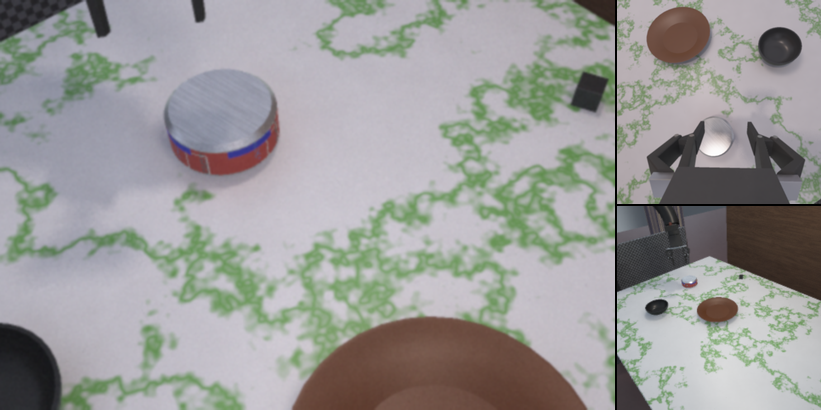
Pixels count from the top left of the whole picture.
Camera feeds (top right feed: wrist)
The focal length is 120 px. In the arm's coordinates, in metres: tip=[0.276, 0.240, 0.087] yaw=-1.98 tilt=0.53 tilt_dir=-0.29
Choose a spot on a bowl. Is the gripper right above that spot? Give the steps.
Bowl: at (779, 46)
Spot straight below the gripper: (728, 128)
Error right in the image ≈ 0.130 m
Error up in the image ≈ 0.216 m
Image right, in the arm's axes = (cos(yaw), sin(yaw)) = (cos(-1.98), sin(-1.98)) = (-0.398, -0.917)
Image up, in the arm's axes = (-sin(yaw), cos(yaw)) = (0.917, -0.398)
Move = error right × image right + error up × image up = 0.130 × (-0.398, -0.917) + 0.216 × (0.917, -0.398) = (0.146, -0.205) m
Goal = tip + move = (0.276, 0.240) + (0.146, -0.205) = (0.422, 0.035) m
Distance to move = √(0.146² + (-0.205)²) = 0.252 m
Lined up (within 0.02 m)? 0.252 ≥ 0.02, so no
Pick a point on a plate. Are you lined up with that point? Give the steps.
Plate: at (678, 34)
Spot straight below the gripper: (728, 128)
Error right in the image ≈ -0.151 m
Error up in the image ≈ 0.266 m
Image right, in the arm's axes = (cos(yaw), sin(yaw)) = (cos(-1.98), sin(-1.98)) = (-0.398, -0.917)
Image up, in the arm's axes = (-sin(yaw), cos(yaw)) = (0.917, -0.398)
Move = error right × image right + error up × image up = -0.151 × (-0.398, -0.917) + 0.266 × (0.917, -0.398) = (0.304, 0.033) m
Goal = tip + move = (0.276, 0.240) + (0.304, 0.033) = (0.580, 0.273) m
Distance to move = √(0.304² + 0.033²) = 0.306 m
Lined up (within 0.02 m)? 0.306 ≥ 0.02, so no
